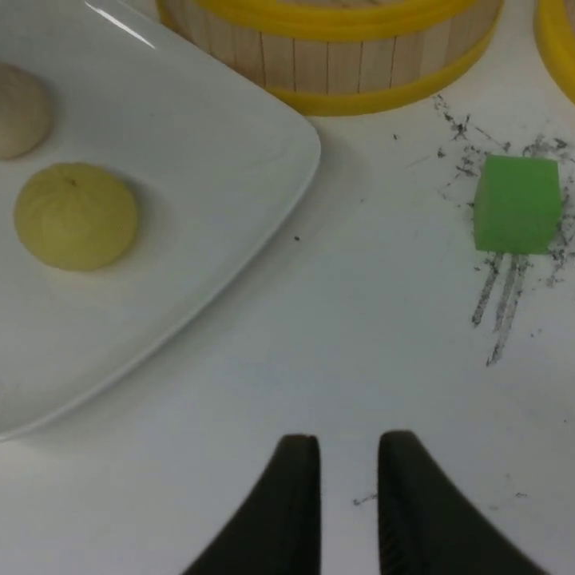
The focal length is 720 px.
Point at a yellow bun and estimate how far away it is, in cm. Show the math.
Location: (76, 210)
Edge pixels: (75, 163), (75, 270)
Apparent size = 270 − 163 = 107 px
Real size ≈ 5.1 cm
Distance = focal length × real size ÷ apparent size = 720 × 5.1 ÷ 107 = 34.3 cm
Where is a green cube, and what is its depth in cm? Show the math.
Location: (516, 210)
Edge pixels: (514, 253), (521, 157)
Apparent size = √((521 − 514)² + (253 − 157)²) = 96 px
Real size ≈ 4.8 cm
Distance = focal length × real size ÷ apparent size = 720 × 4.8 ÷ 96 = 36.0 cm
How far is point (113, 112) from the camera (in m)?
0.41
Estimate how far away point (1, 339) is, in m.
0.34
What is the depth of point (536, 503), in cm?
30.7
